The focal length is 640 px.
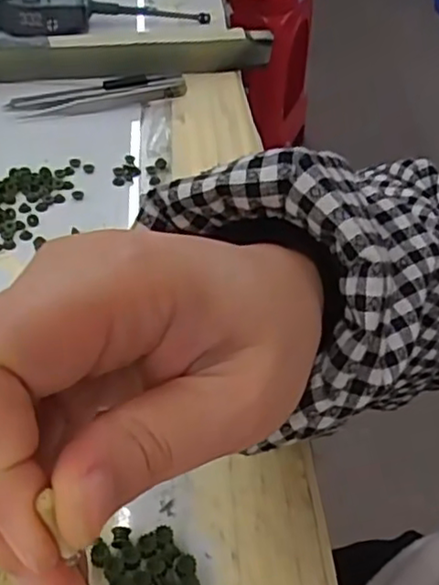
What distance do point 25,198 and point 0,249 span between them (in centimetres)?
4.5

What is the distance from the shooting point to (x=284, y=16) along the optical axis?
165.8 cm

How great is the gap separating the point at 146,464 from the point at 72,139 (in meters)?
0.347

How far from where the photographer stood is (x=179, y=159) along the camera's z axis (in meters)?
0.428

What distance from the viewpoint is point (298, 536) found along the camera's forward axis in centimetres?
24.4

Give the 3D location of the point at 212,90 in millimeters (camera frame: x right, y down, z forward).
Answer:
(-7, -148, 499)

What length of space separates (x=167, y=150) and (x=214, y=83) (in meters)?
0.101

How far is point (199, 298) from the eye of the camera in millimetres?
141

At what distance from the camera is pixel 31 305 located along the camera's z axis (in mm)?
120

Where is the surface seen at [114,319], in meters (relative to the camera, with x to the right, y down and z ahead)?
(-0.021, 0.006, 0.128)

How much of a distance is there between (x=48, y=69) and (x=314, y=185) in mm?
354

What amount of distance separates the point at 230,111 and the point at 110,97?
8.7cm

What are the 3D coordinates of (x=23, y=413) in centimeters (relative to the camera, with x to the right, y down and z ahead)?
(-3.6, 2.2, 11.4)

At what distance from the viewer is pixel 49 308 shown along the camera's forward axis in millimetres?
121

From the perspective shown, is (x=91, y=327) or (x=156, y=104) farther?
(x=156, y=104)

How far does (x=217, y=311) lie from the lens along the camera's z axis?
5.71 inches

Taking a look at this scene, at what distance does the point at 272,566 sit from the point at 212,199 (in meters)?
0.137

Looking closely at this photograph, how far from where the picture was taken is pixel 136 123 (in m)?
0.457

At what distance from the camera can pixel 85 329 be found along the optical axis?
0.125m
